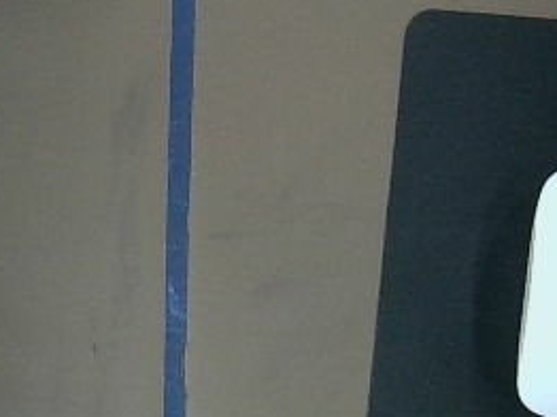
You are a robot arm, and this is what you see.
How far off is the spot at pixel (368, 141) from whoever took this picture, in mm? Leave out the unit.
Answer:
428
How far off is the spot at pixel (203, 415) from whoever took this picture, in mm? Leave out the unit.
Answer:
429
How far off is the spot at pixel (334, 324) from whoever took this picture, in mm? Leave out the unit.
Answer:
431
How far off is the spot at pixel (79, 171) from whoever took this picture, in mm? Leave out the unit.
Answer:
421
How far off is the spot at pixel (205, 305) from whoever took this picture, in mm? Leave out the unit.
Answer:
427
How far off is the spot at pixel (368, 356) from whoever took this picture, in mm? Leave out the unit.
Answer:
432
